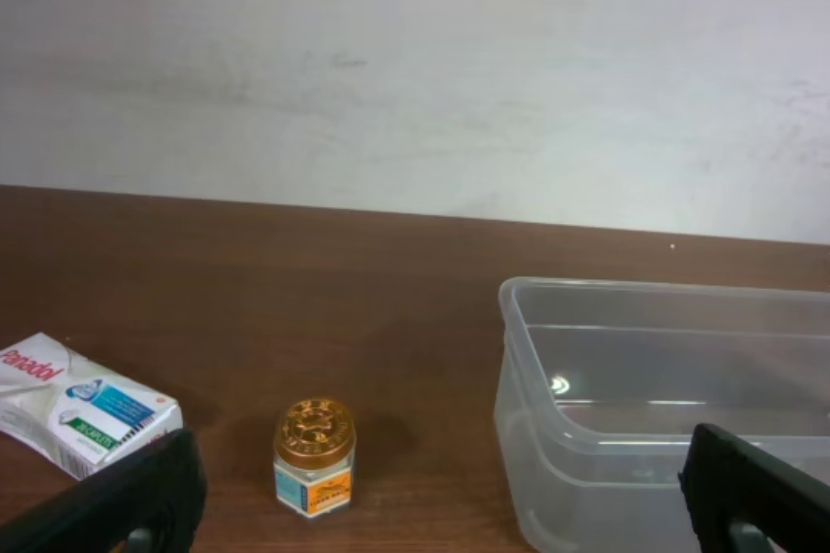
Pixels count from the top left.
Distance of the container seen at (640, 360) from the gripper fingertips? Tell me briefly.
Answer:
288 millimetres away.
From the fingertips, how far forward (along the gripper axis) is the box seen at (86, 415)? Tell me briefly.
Answer:
129 millimetres or so.
What is the fingertip distance to the gold lid seen at (315, 427)? Tell me briefly.
Answer:
The gap is 172 millimetres.
lateral offset of the box seen at (86, 415) from the gripper fingers? Tell me briefly.
Answer:
Roughly 189 millimetres to the left for the box seen at (86, 415).
